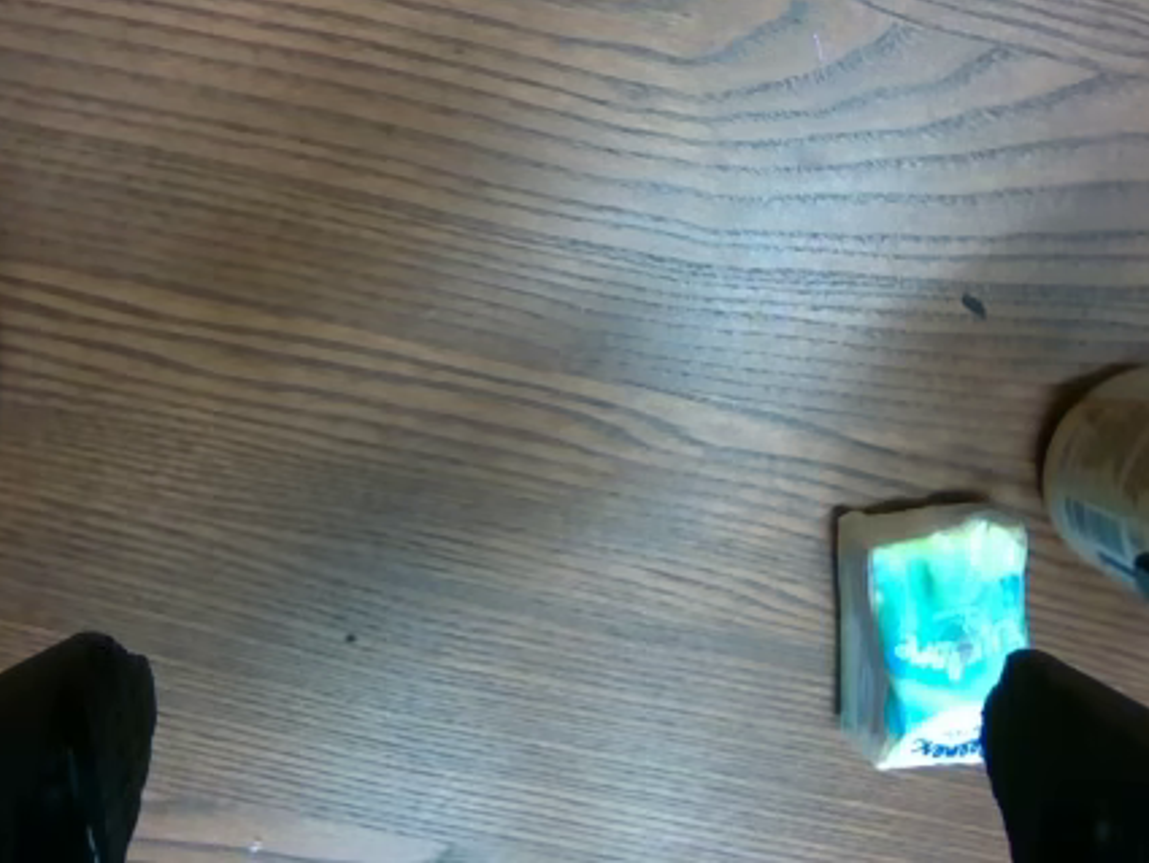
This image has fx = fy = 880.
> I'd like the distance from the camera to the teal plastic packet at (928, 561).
About 0.249 m.
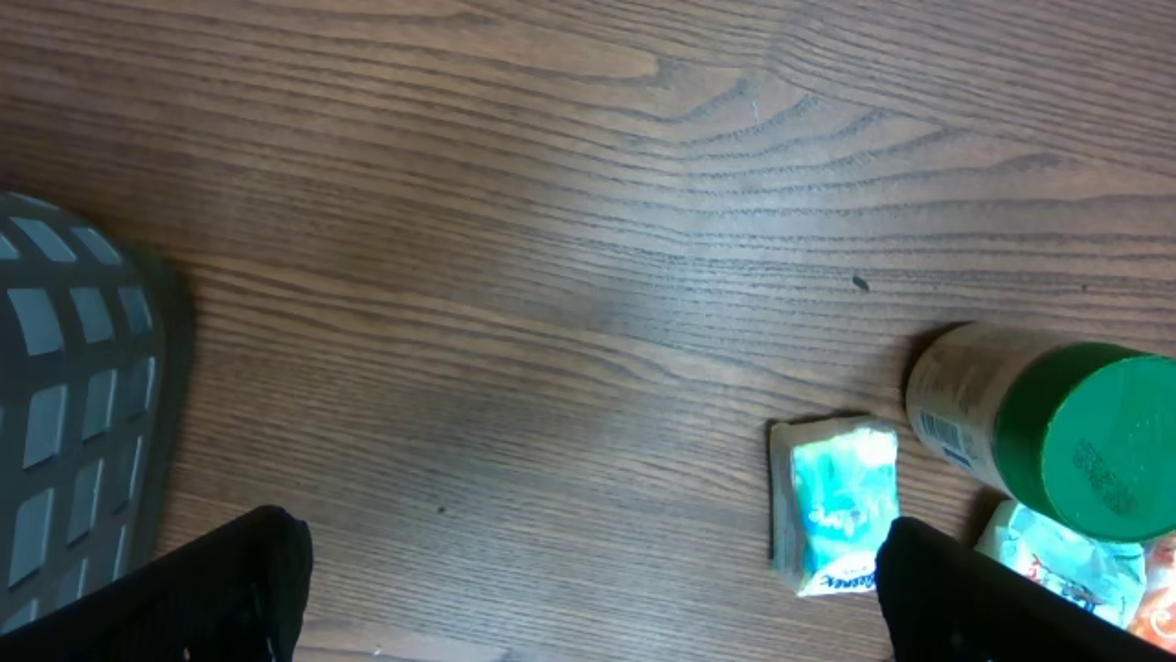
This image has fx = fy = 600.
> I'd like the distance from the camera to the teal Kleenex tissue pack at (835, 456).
About 0.251 m.
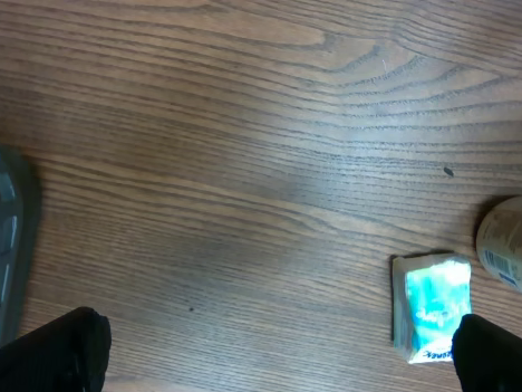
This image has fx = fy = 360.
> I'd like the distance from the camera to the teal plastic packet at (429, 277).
About 0.249 m.
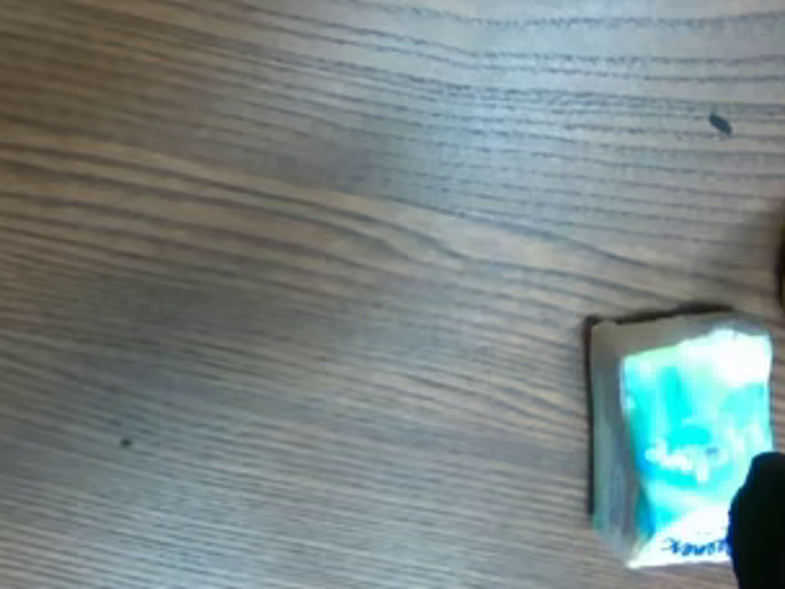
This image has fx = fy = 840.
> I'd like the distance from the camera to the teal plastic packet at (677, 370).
About 0.250 m.
